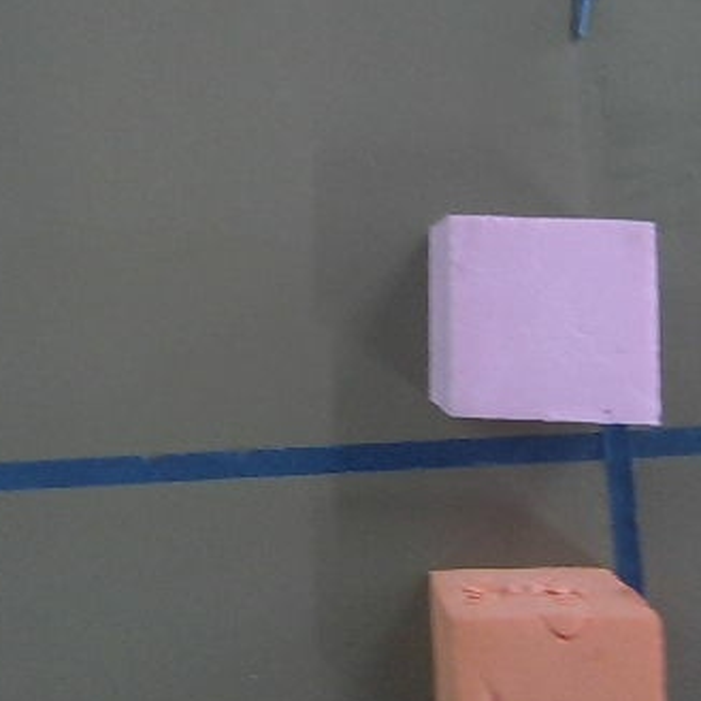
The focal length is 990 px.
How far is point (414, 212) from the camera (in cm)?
33.0
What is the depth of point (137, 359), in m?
0.324
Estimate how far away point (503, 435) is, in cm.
32.9
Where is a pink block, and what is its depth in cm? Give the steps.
Pixel: (544, 303)
Endpoints: (544, 218), (544, 418)
Apparent size = 418 - 218 = 200 px
True size ≈ 5.5 cm
Depth = focal length · true size / apparent size = 990 · 5.5 / 200 = 27.2 cm
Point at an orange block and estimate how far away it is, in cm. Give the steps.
Pixel: (540, 648)
Endpoints: (435, 648), (663, 648)
Apparent size = 663 - 435 = 228 px
True size ≈ 6.3 cm
Depth = focal length · true size / apparent size = 990 · 6.3 / 228 = 27.4 cm
